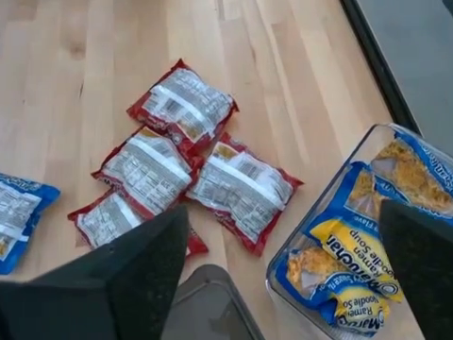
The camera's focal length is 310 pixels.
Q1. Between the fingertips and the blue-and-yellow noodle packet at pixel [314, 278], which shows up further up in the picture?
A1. the fingertips

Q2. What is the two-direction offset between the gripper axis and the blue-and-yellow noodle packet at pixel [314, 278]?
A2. 5.3 centimetres right, then 15.7 centimetres down

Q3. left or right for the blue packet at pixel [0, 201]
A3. left

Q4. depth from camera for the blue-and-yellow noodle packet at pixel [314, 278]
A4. 31.2 centimetres

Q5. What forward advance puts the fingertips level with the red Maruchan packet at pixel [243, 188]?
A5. 25.2 centimetres

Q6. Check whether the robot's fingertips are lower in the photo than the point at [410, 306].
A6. no

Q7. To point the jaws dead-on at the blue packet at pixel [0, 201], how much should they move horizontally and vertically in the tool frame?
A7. 32.7 centimetres left, then 11.6 centimetres down

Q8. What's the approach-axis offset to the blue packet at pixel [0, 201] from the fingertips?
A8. 24.6 centimetres

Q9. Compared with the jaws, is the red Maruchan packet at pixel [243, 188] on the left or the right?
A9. left

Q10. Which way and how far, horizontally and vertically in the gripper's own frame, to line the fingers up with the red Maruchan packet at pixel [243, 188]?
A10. 2.2 centimetres left, then 10.0 centimetres down

